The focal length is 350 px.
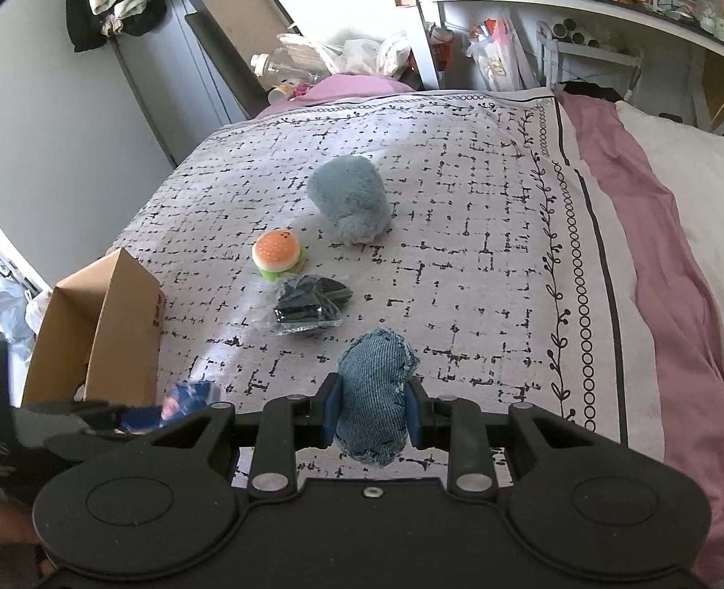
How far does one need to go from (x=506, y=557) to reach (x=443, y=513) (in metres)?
0.01

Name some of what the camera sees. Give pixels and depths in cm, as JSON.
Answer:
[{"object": "burger toy", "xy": [275, 254], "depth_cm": 33.5}, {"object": "pink sheet", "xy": [642, 252], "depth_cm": 26.0}, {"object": "denim stuffed toy", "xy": [377, 364], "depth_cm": 13.2}, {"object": "grey-blue plush", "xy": [352, 200], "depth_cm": 31.0}, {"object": "open cardboard box", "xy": [112, 336], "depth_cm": 27.6}]

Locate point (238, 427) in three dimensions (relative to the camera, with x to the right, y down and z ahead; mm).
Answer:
(-34, 36, 85)

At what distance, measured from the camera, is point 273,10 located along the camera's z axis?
0.86 m

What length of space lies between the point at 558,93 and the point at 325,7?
843 millimetres

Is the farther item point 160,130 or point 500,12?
point 160,130

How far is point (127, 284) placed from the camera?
1.042 feet

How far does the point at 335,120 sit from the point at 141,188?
53.77 inches

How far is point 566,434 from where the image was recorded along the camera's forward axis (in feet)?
0.23

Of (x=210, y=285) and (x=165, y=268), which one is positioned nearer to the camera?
(x=210, y=285)

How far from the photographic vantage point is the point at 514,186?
35.9 centimetres

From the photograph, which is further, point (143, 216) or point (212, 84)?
point (212, 84)

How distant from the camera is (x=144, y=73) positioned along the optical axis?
114.6 centimetres

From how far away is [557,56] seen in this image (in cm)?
73.0

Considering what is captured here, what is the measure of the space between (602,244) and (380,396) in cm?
29.9

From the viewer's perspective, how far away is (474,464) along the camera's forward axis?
0.201 ft

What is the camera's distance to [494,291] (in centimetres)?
28.3

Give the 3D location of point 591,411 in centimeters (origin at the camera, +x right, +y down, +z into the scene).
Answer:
(16.7, 8.5, 20.3)
